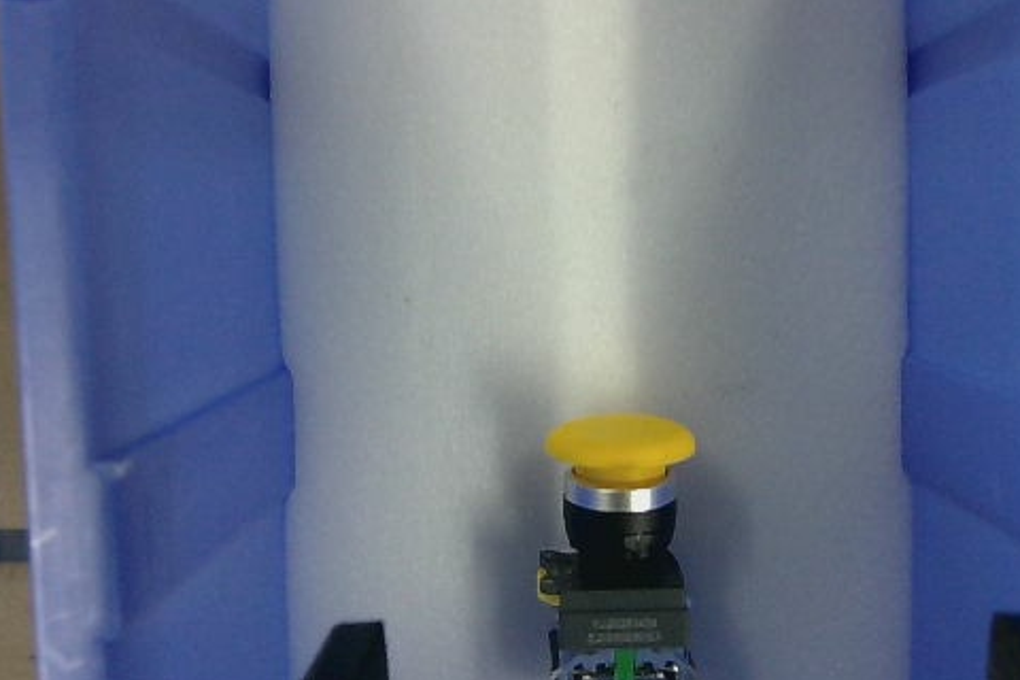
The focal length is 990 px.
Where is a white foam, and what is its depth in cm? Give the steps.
Pixel: (589, 94)
Edge pixels: (286, 327), (904, 323)
Size in the image = √((904 − 286)² + (327 − 323)²) = 618 px
Real size ≈ 17.4 cm
Depth = focal length × real size / size in the image = 990 × 17.4 / 618 = 27.9 cm
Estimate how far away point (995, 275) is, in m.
0.233
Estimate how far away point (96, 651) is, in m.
0.169
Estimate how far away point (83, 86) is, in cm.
16.7
